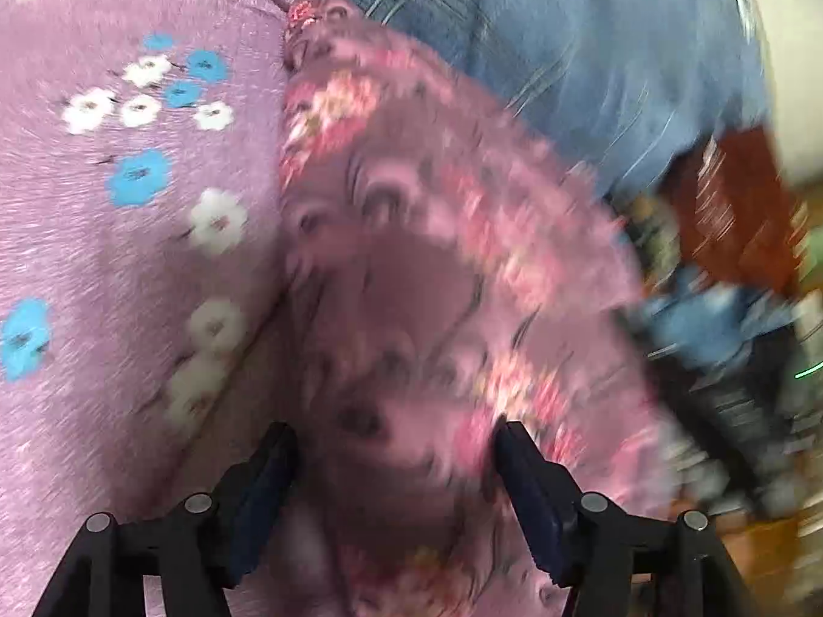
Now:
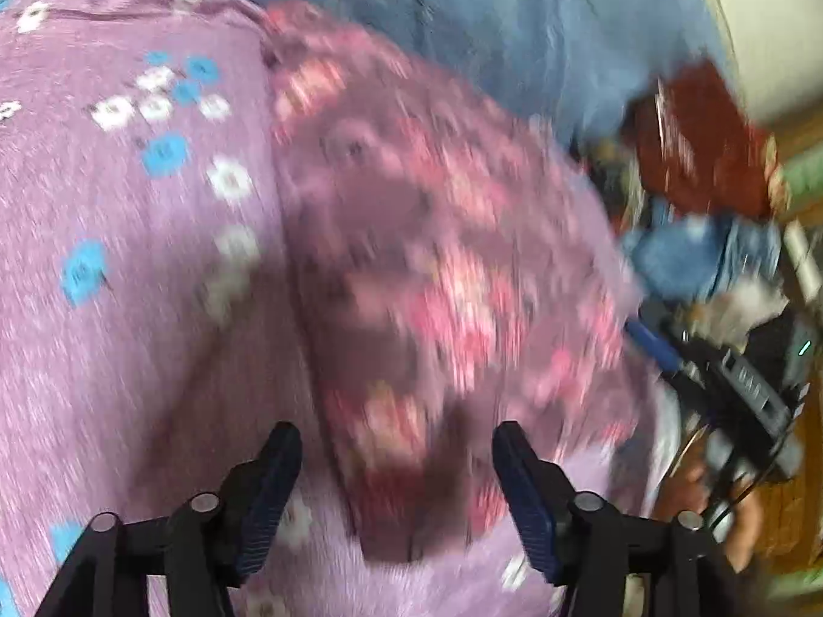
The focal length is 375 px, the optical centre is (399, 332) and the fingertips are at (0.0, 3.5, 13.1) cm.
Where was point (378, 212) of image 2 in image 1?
[416, 297]
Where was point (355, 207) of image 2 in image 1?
[385, 286]
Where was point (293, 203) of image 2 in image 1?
[298, 267]
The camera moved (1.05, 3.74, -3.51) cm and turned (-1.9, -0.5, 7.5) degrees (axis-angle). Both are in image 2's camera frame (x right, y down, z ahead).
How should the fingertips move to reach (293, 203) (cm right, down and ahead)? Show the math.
Match in image 1: (298, 267)
Lens distortion: too large to triangulate
Estimated depth ≈ 15.9 cm
Right of the camera ≈ -4.9 cm
Down from the camera ≈ -5.9 cm
Offset = (right, down, depth) - fingertips = (-4.9, -5.9, 15.9) - (0.0, 3.5, 13.1) = (-4.9, -9.4, 2.8) cm
Between the fingers? no
